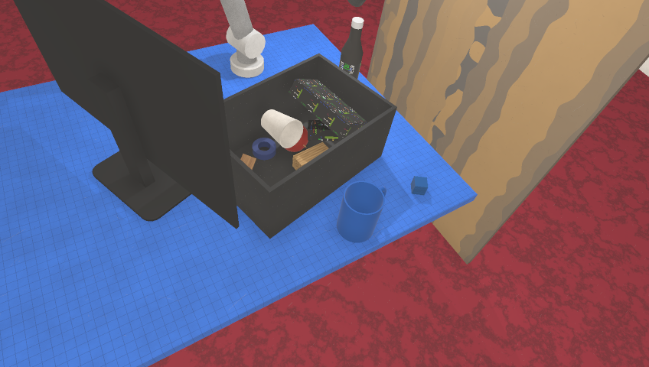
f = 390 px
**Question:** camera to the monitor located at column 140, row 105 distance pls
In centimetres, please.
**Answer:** 68.7 centimetres

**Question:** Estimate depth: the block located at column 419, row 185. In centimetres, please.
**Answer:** 95.0 centimetres

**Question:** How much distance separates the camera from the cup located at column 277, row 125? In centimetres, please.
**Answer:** 89.7 centimetres

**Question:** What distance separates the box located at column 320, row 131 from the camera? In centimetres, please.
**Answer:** 93.3 centimetres

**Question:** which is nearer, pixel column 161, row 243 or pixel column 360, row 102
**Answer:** pixel column 161, row 243

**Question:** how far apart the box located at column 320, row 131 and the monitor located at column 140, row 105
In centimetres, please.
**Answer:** 39.8 centimetres

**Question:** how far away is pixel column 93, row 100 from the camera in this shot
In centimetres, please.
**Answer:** 83.2 centimetres

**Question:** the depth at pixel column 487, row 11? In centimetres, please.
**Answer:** 115.0 centimetres

